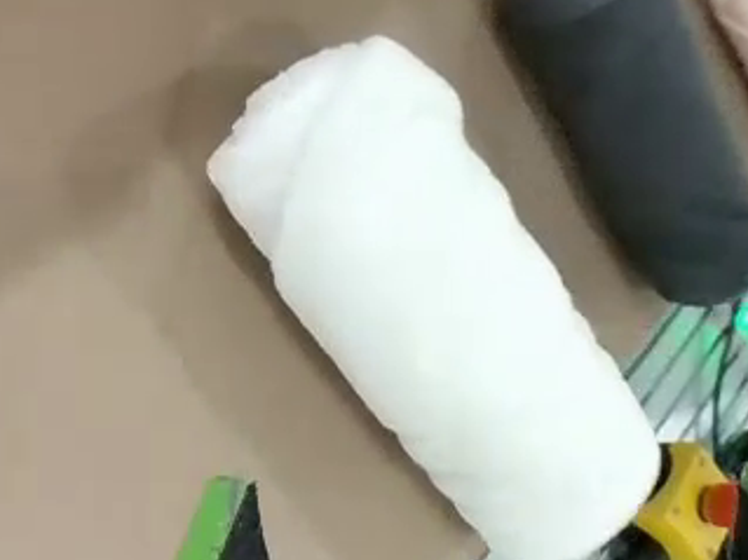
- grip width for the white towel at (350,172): 8.2cm
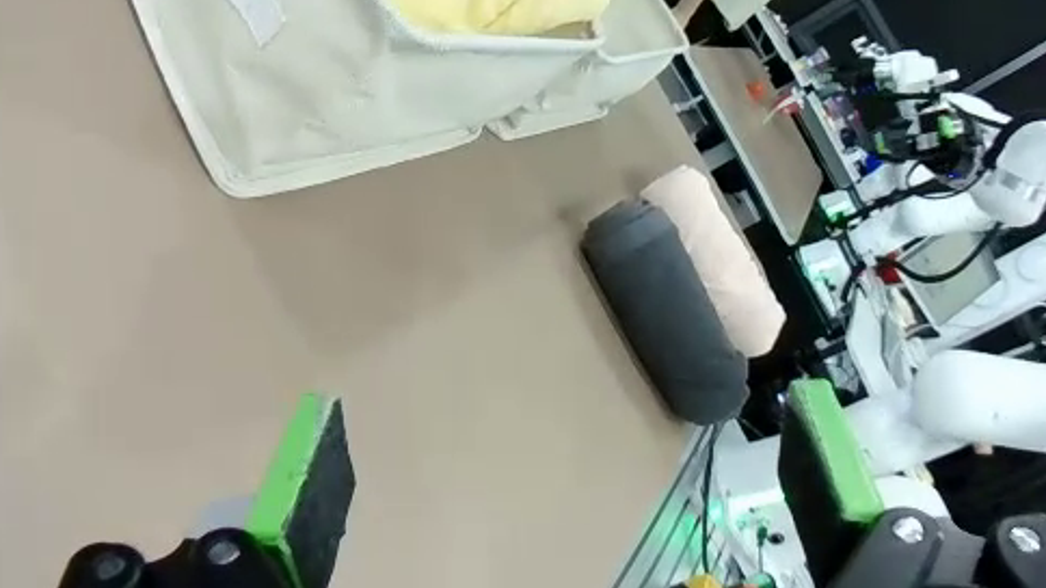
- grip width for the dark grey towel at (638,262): 7.7cm
